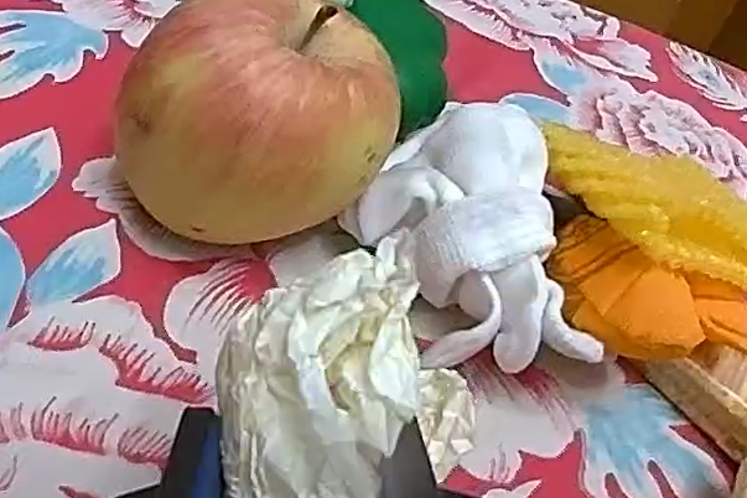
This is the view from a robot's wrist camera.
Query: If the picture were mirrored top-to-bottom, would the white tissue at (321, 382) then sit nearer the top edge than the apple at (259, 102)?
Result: yes
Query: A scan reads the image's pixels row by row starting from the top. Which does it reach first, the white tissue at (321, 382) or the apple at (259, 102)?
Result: the apple
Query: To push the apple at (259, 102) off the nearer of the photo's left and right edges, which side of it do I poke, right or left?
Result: right
